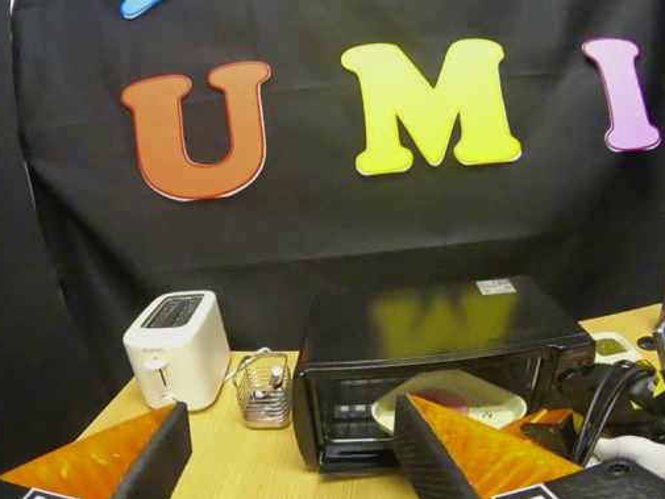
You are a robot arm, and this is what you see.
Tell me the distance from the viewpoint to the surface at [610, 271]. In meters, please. Roughly 0.777 m.
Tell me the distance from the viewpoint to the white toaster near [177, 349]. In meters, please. Roughly 0.531 m.
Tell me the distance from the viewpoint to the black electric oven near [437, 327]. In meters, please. Roughly 0.451 m.
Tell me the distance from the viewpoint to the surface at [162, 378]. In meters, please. Roughly 0.541 m.
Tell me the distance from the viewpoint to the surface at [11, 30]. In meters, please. Roughly 0.556 m.
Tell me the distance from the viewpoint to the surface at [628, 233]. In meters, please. Roughly 0.756 m.
